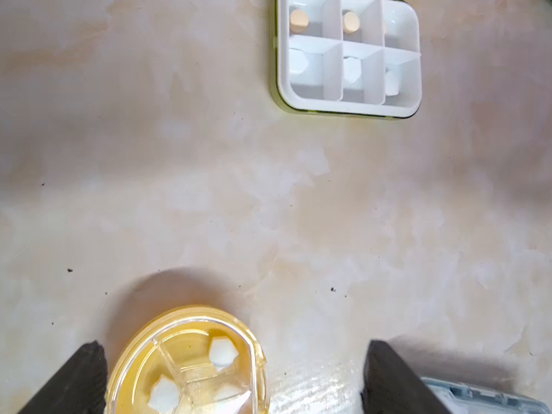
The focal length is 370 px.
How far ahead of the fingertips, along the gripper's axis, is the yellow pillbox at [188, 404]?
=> 4.3 centimetres
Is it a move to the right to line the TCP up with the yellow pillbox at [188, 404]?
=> no
